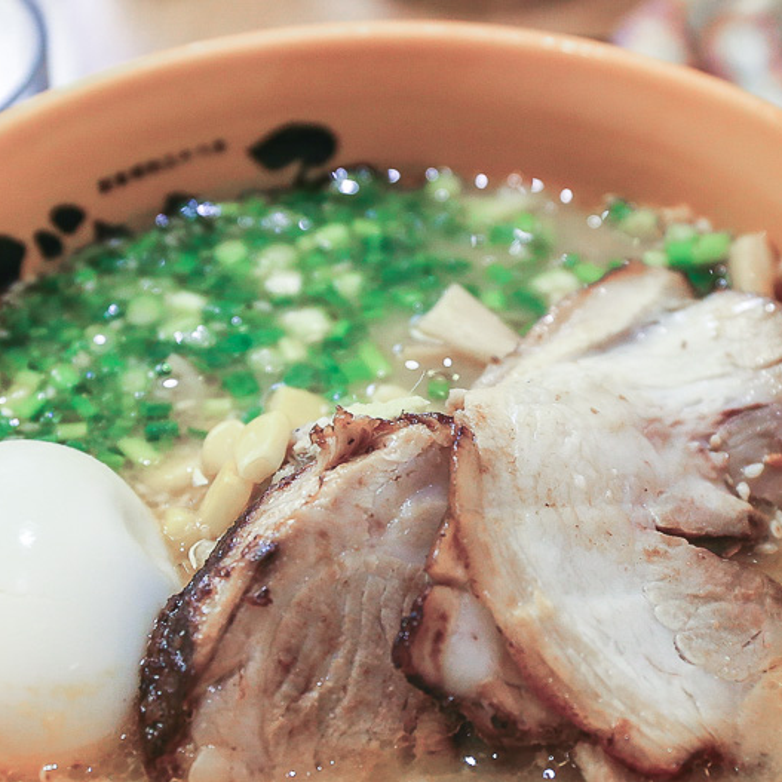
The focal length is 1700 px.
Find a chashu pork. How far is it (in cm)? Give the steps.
Position in the image: (626, 523)
Edge pixels: (529, 741), (724, 291)
Size in the image = √((724 − 529)² + (741 − 291)²) = 490 px
True size ≈ 7.2 cm
Depth = focal length × true size / size in the image = 1700 × 7.2 / 490 = 25.0 cm
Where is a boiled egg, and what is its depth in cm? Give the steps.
Position in the image: (21, 601)
Edge pixels: (18, 441), (24, 764)
Size in the image = √((24 − 18)² + (764 − 441)²) = 323 px
True size ≈ 4.5 cm
Depth = focal length × true size / size in the image = 1700 × 4.5 / 323 = 23.7 cm
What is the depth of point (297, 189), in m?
0.335
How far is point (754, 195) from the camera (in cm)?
30.6
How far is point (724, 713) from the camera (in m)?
0.240
